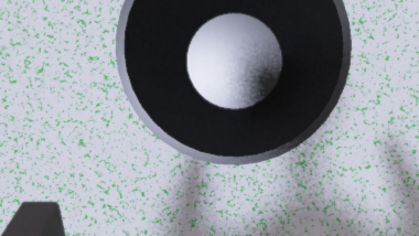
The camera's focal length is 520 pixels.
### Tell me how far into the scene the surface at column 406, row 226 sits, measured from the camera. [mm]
295

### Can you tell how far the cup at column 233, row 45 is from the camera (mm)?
289

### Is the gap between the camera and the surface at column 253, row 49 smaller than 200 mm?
no

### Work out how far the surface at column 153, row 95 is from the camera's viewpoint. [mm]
209

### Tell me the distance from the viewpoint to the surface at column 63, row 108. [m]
0.300

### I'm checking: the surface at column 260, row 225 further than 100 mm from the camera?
yes

